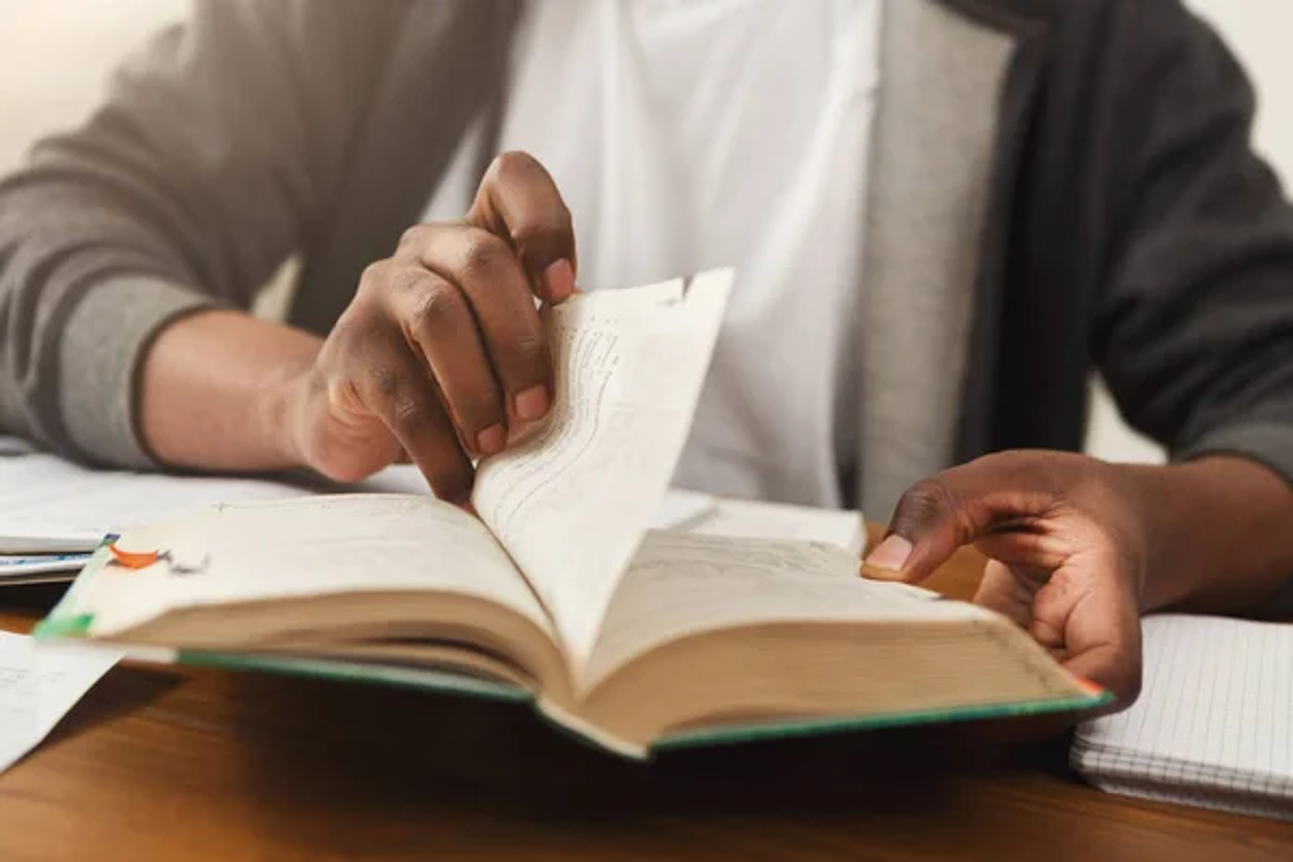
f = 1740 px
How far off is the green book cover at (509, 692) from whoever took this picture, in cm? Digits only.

39.9

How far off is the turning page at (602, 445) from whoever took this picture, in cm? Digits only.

46.1

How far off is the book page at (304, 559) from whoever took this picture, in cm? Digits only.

43.4

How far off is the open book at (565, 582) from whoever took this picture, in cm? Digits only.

41.9

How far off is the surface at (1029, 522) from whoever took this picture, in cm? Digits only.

54.7

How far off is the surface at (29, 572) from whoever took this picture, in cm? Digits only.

53.7

